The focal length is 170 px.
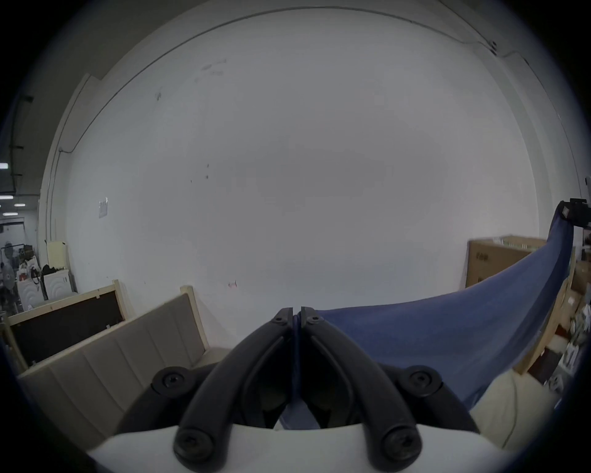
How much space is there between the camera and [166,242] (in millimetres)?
832

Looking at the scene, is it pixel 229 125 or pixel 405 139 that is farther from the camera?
pixel 229 125

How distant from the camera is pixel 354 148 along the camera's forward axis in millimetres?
707

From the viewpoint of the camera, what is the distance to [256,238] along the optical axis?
78.5 centimetres

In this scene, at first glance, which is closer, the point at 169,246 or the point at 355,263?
the point at 355,263

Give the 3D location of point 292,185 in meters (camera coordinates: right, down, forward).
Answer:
(-0.016, -0.227, 0.751)

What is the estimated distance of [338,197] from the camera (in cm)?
73.2

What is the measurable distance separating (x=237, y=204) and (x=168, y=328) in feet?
2.221

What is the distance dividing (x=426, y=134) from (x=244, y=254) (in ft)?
3.686

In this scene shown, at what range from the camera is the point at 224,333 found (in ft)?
2.756

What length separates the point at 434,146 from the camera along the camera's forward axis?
25.38 inches

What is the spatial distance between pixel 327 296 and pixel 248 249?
423 mm

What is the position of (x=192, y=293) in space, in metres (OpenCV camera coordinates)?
(-0.574, 0.312, 0.834)

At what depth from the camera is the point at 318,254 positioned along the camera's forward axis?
0.760 meters

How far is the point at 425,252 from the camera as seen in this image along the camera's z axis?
0.701m

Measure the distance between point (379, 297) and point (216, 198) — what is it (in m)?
0.924

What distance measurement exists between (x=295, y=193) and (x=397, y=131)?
61.0 centimetres

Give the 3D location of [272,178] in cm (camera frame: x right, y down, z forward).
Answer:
(-10.4, -26.5, 75.8)

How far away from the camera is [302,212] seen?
0.754 meters

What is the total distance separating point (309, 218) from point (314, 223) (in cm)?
3.1
